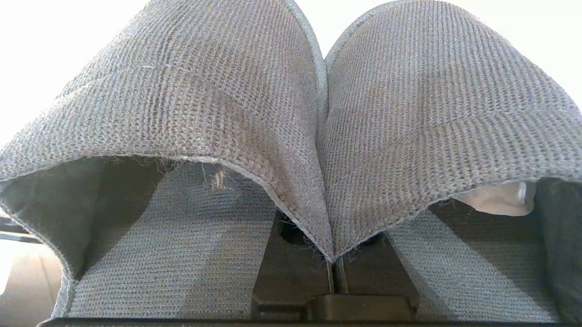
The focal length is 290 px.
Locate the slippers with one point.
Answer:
(314, 112)

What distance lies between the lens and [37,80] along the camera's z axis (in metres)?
0.485
